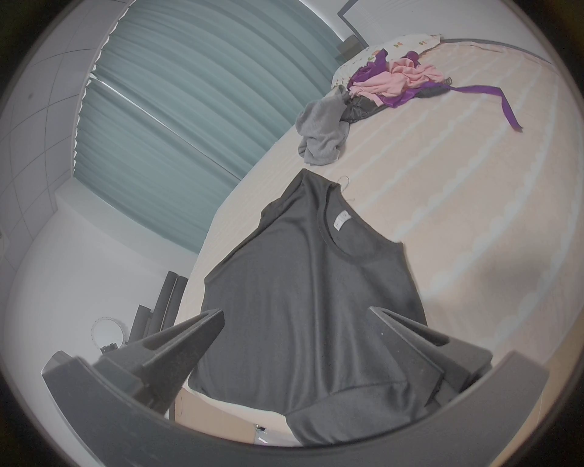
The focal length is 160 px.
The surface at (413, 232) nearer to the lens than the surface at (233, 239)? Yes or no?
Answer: Yes.
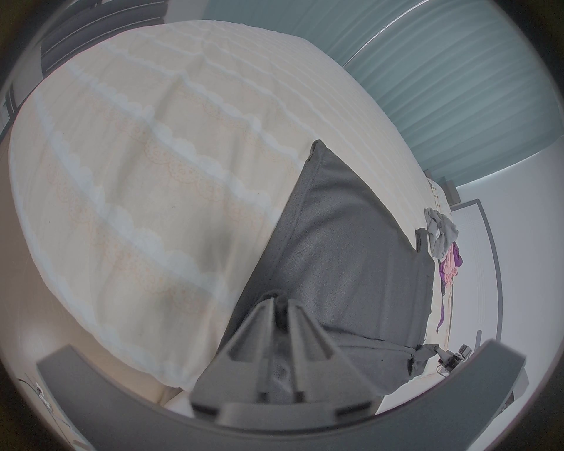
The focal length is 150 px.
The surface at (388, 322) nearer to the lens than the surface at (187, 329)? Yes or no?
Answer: No.
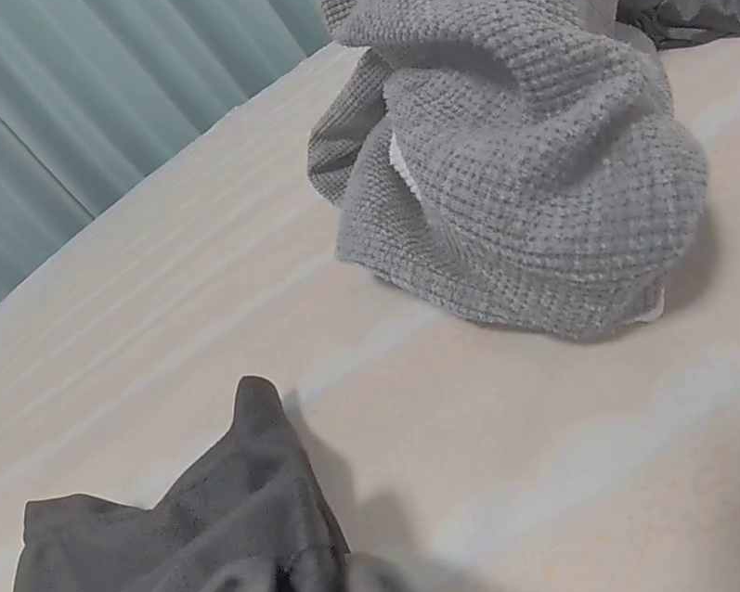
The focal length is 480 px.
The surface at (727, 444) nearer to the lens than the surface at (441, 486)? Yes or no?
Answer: Yes.
